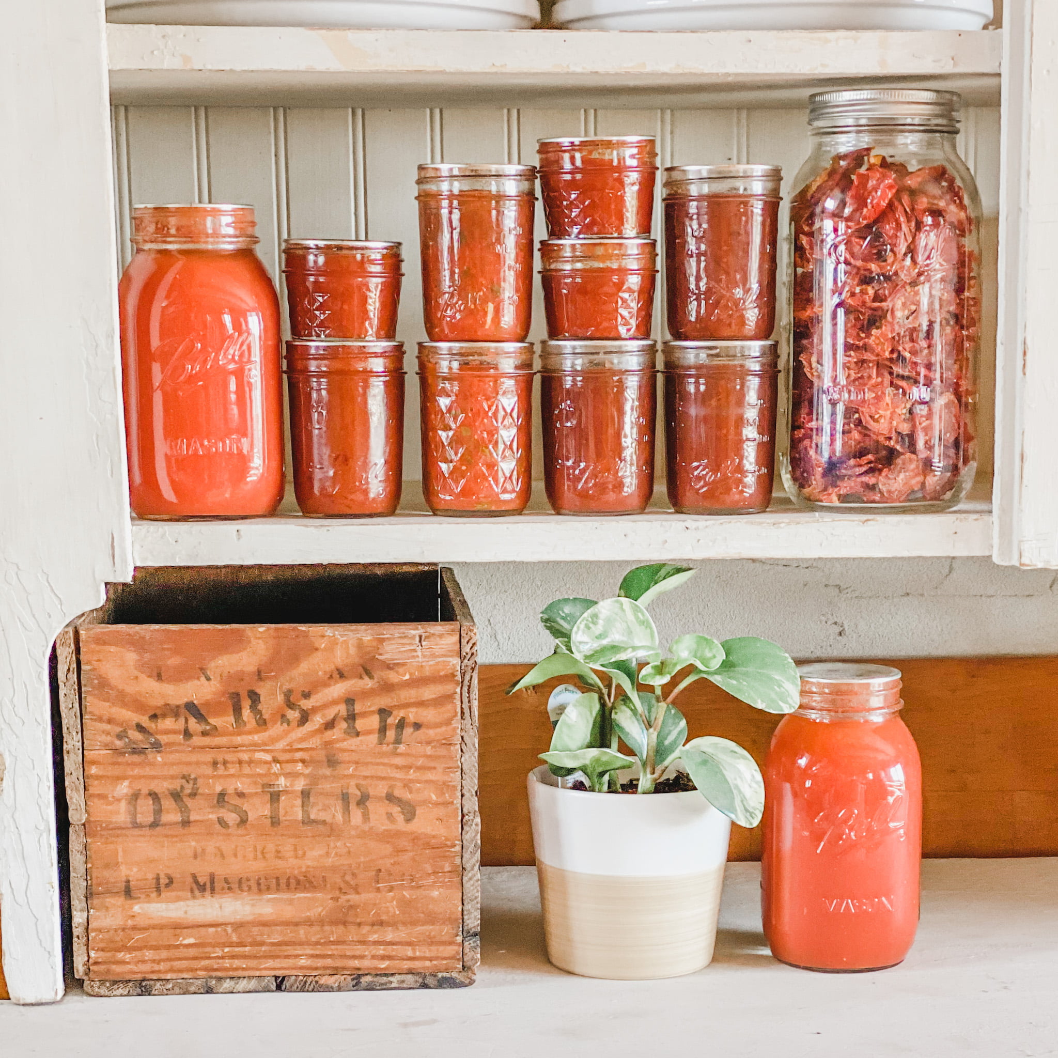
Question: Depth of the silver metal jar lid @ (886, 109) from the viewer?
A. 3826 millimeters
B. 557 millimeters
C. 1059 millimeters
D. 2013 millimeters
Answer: C

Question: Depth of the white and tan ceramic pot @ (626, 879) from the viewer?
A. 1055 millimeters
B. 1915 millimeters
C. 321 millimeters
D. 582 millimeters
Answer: A

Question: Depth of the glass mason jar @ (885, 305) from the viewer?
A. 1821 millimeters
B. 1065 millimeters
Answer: B

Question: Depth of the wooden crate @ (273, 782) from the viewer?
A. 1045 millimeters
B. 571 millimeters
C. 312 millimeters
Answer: A

